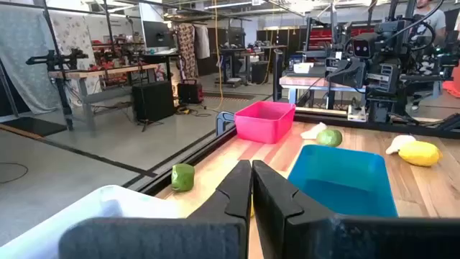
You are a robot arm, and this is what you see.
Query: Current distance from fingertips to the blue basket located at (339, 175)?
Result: 36 cm
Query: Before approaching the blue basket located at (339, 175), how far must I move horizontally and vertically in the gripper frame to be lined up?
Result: 18 cm right; 16 cm down
